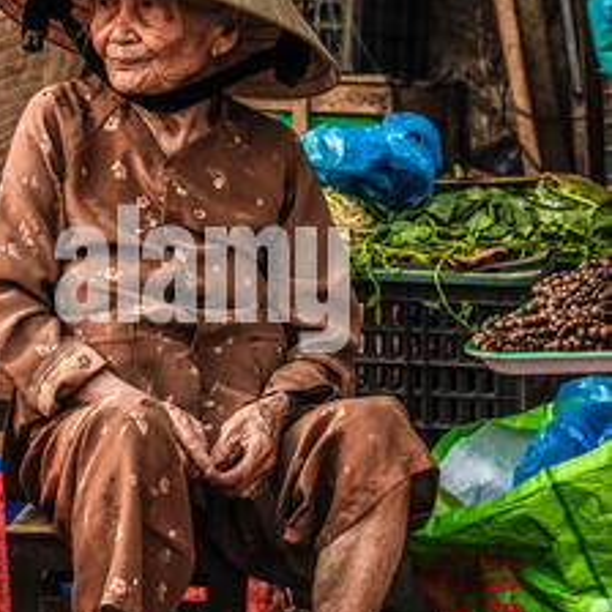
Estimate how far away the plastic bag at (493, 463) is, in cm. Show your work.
Edge pixels: (439, 463), (521, 463)
Actual size ≈ 19.4 cm
Size in the image = 521 - 439 = 82 px
Focal length ≈ 1800 px
Distance = focal length * actual size / size in the image = 1800 * 19.4 / 82 = 425.9 cm
